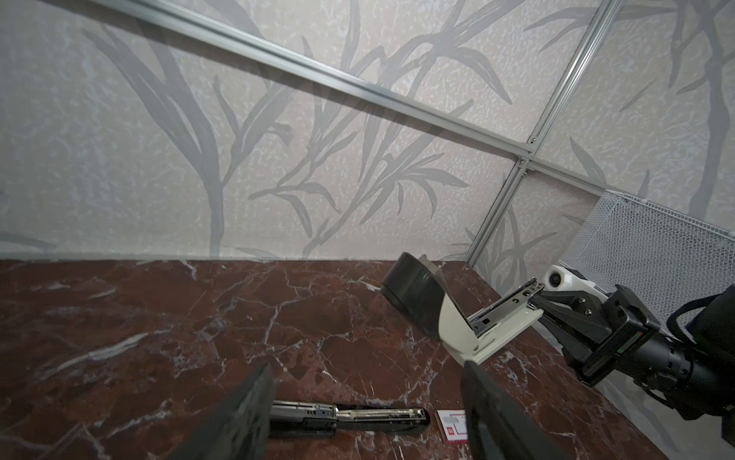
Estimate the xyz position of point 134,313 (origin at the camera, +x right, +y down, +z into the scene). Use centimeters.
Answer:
(-35.8, 12.2, 39.7)

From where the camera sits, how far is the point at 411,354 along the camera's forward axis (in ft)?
1.643

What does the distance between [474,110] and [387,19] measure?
30.7cm

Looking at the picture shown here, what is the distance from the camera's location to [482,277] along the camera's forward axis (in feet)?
2.996

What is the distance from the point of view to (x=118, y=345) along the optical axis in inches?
13.94

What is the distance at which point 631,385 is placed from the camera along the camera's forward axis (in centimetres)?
57.0

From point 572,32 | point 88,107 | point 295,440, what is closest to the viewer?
point 295,440

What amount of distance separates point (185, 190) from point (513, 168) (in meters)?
0.880

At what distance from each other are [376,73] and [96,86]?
0.457 m

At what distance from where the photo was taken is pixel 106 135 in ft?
1.354

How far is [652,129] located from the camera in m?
0.572

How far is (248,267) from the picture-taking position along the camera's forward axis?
21.92 inches

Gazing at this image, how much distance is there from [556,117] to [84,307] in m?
1.104

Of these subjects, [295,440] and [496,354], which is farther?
[496,354]

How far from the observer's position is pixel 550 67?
68.3cm

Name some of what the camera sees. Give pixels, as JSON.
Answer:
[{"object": "beige stapler", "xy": [458, 318]}]

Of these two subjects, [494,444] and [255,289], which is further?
[255,289]

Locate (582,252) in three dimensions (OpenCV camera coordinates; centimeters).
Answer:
(49.3, 4.9, 58.6)
